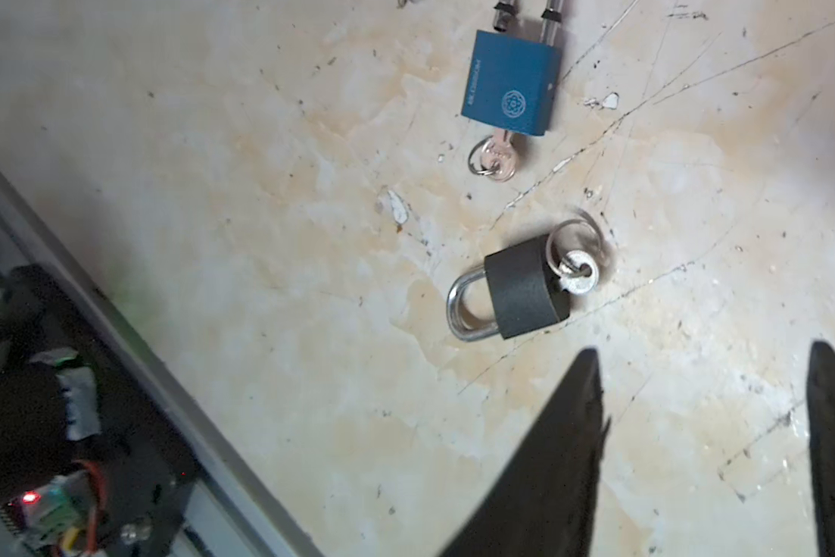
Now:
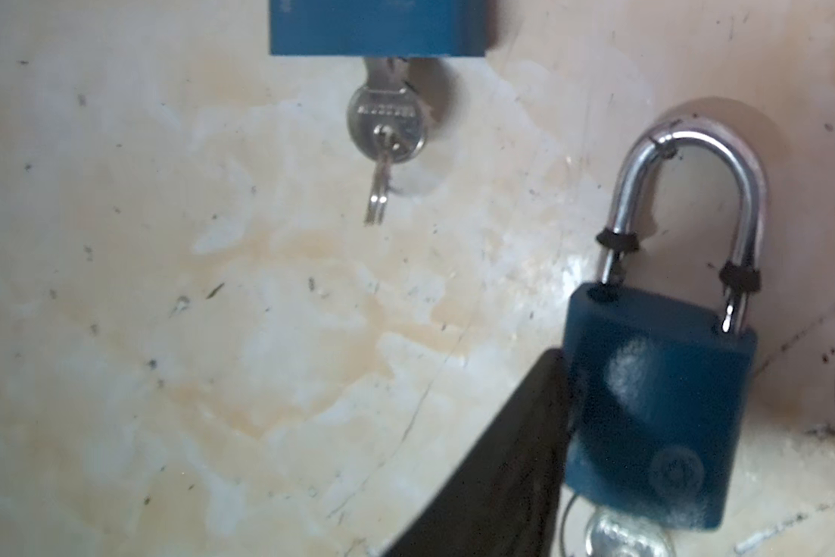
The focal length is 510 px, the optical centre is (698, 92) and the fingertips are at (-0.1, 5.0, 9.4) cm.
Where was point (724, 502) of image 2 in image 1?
[544, 130]
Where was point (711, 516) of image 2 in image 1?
[534, 129]
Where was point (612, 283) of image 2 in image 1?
[500, 28]
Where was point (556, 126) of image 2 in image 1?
out of view
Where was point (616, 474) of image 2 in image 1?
[485, 101]
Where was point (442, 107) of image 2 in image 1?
out of view
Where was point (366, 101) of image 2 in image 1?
out of view
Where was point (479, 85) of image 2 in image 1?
out of view
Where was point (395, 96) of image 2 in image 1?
out of view
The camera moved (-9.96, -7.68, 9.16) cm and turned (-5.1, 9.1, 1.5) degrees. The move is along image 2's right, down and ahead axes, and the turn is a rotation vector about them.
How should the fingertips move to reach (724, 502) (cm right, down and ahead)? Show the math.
Same point in image 1: (544, 130)
Lens distortion: small
Without the rotation = (544, 130) rotated by (5.1, -9.1, -1.5) degrees = (451, 91)
Disparity in y = 91 − 502 = -411 px
Pixels from centre = 91 − 92 = -1 px
Depth = (focal length × move down − pixels from centre × move ahead) / disparity = (510 × (-7.68) − (-1) × 9.16) / (-411) = (-3916.8 − (-9.16)) / (-411) = -3907.64 / (-411) = 9.5 cm
Right of the camera ≈ 0.5 cm
Down from the camera ≈ 7.2 cm
Offset = (right, down, depth) − fingertips = (0.5, 7.2, 9.5) − (-0.1, 5.0, 9.4) = (0.6, 2.2, 0.1) cm
Between the fingers? no
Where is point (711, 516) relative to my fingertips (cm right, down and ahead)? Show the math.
Same point in image 1: (534, 129)
Lens distortion: small
Without the rotation = (534, 129) rotated by (5.1, -9.1, -1.5) degrees = (440, 90)
Disparity in y = 90 − 516 = -426 px
Pixels from centre = 90 − 92 = -2 px
Depth = (focal length × move down − pixels from centre × move ahead) / disparity = (510 × (-7.68) − (-2) × 9.16) / (-426) = (-3916.8 − (-18.32)) / (-426) = -3898.48 / (-426) = 9.2 cm
Right of the camera ≈ 0.2 cm
Down from the camera ≈ 7.1 cm
Offset = (right, down, depth) − fingertips = (0.2, 7.1, 9.2) − (-0.1, 5.0, 9.4) = (0.3, 2.1, -0.2) cm
Between the fingers? maybe
